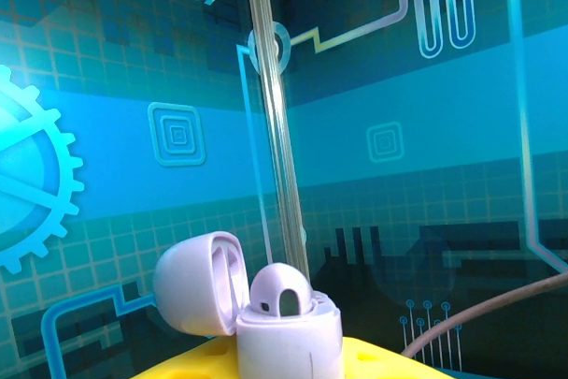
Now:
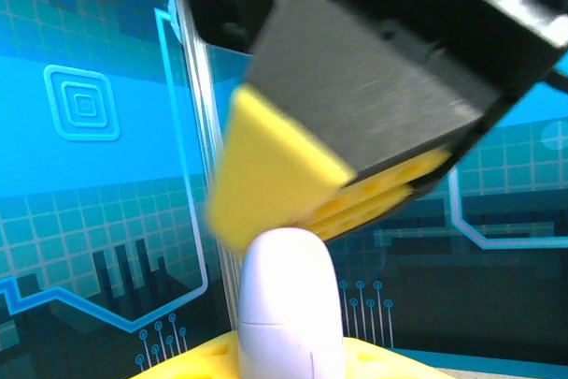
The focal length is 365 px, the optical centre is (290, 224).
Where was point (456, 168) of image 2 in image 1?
[532, 191]
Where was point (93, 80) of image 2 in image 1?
[185, 113]
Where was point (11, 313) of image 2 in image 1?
[117, 314]
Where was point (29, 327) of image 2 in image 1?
[130, 328]
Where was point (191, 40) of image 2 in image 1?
[267, 70]
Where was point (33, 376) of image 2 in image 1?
[132, 371]
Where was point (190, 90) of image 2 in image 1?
[265, 116]
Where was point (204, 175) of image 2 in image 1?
[276, 194]
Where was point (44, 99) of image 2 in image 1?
[147, 132]
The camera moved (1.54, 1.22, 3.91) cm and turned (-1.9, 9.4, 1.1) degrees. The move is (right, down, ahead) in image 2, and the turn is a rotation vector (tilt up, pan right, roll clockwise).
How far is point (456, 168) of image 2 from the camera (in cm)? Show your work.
Match in image 1: (532, 191)
Lens distortion: small
Corrected for the turn = (532, 191) rotated by (1.9, -9.4, -1.1) degrees = (454, 178)
Disparity in y = 178 - 168 = 10 px
Pixels from centre = 178 - 224 = -46 px
Depth = (focal length * move down - pixels from centre * move ahead) / disparity = (365 * 1.22 - (-46) * 3.91) / 10 = (445.3 - (-179.86)) / 10 = 625.16 / 10 = 62.5 cm
